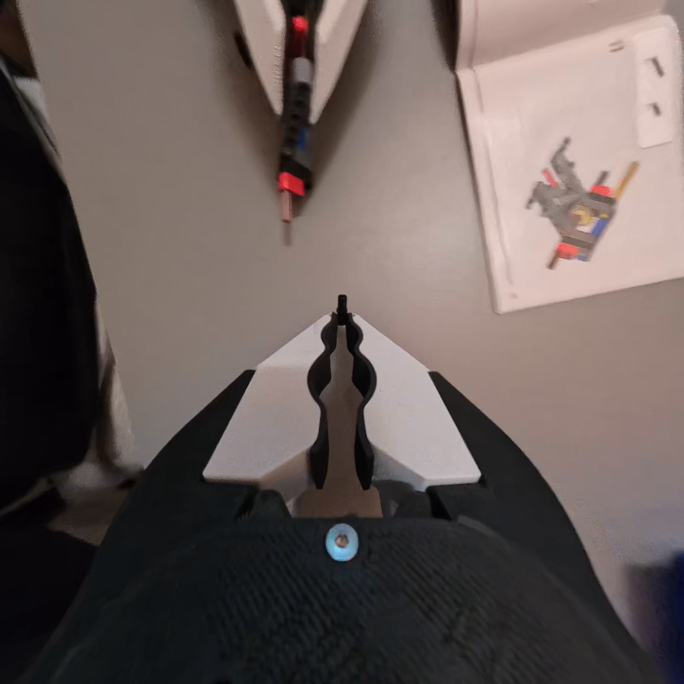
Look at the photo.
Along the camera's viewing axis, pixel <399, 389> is 87 millimetres out.
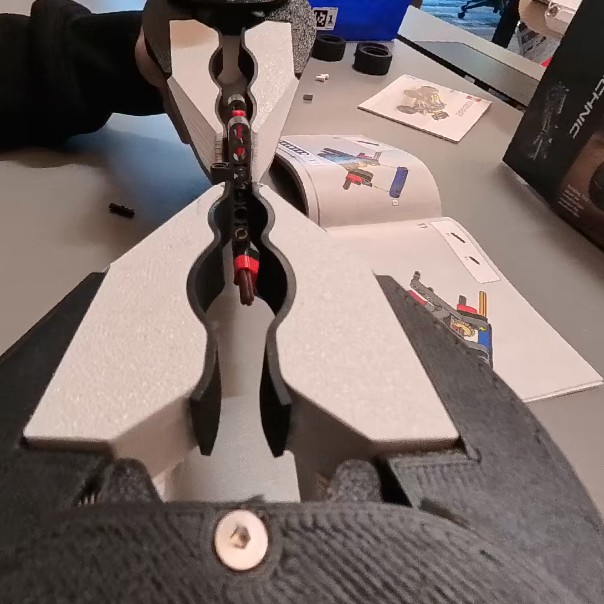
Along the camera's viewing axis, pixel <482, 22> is 3928 millimetres out.
